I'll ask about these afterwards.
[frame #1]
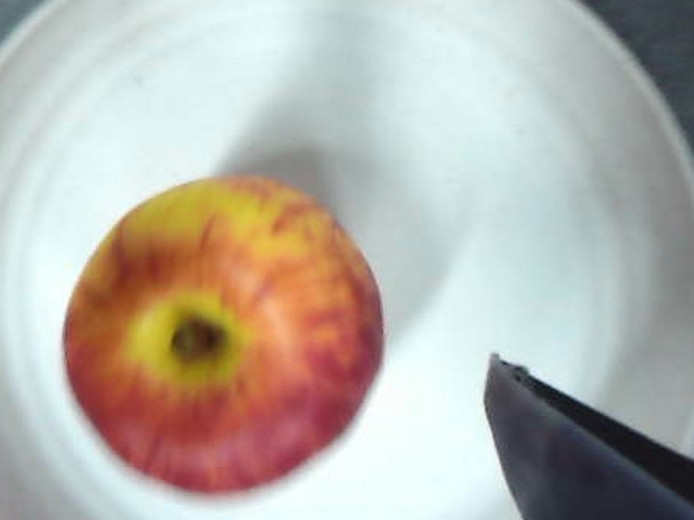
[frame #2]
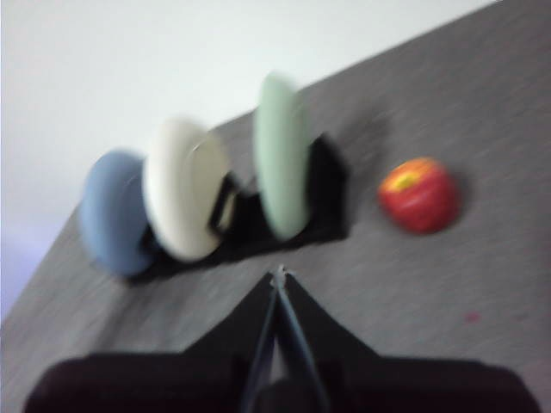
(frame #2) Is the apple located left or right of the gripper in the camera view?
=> Right
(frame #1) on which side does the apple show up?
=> Left
